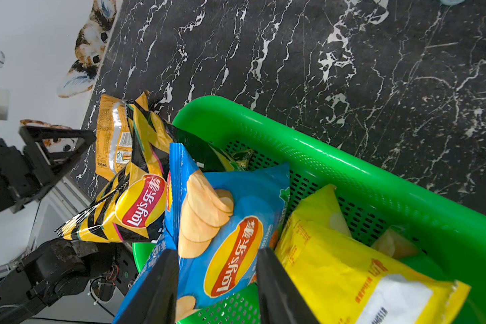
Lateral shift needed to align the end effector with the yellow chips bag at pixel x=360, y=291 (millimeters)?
86 mm right
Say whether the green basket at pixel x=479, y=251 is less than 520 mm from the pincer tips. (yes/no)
yes
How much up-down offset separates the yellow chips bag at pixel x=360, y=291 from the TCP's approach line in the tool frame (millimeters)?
55 mm down
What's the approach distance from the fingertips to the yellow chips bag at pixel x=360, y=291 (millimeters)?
about 20 mm
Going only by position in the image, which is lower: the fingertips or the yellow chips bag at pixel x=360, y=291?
the yellow chips bag at pixel x=360, y=291
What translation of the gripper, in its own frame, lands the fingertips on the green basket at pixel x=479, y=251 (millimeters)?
212 mm right, 76 mm down, 62 mm forward
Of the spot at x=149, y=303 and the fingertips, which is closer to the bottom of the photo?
the spot at x=149, y=303
